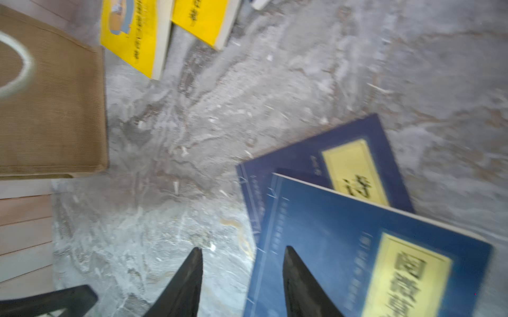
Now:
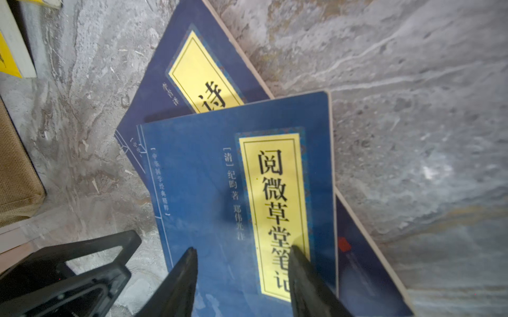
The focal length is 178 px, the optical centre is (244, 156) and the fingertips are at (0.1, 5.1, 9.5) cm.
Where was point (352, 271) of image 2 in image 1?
out of view
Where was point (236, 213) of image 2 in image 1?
[352, 285]
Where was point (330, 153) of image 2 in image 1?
[478, 293]
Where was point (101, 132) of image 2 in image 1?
[209, 150]
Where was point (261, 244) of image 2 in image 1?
out of view
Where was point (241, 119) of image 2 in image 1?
[394, 222]
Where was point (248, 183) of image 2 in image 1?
[376, 268]
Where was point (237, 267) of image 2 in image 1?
out of view
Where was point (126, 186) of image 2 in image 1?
[214, 203]
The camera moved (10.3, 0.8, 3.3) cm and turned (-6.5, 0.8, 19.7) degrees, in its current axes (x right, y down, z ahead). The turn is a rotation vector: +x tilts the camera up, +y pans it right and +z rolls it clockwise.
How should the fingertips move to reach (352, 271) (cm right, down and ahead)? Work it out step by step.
Same point in image 1: out of view, so can't triangulate
Depth ≈ 9.3 cm
Right of the camera ≈ 5.7 cm
Down from the camera ≈ 5.6 cm
Offset = (right, down, depth) − fingertips = (5.7, 5.6, 9.3) − (0.1, 5.1, 9.5) = (5.6, 0.5, -0.2) cm
Between the fingers? no
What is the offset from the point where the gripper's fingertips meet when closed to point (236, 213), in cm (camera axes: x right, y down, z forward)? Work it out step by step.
Same point in image 1: (352, 285)
Lens distortion: small
Without the rotation = (352, 285) rotated by (6.5, -0.8, -19.7) degrees = (374, 217)
Parallax in x = 374 − 236 = 138 px
Pixels from centre = 374 − 244 = 130 px
Depth = (focal length × move right − pixels from centre × move ahead) / parallax = (178 × 10.3 − 130 × 3.3) / 138 = (1833.4 − 429) / 138 = 1404.4 / 138 = 10.2 cm
Right of the camera ≈ -0.5 cm
Down from the camera ≈ 3.0 cm
Offset = (right, down, depth) − fingertips = (-0.5, 3.0, 10.2) − (0.1, 5.1, 9.5) = (-0.6, -2.1, 0.7) cm
Between the fingers? maybe
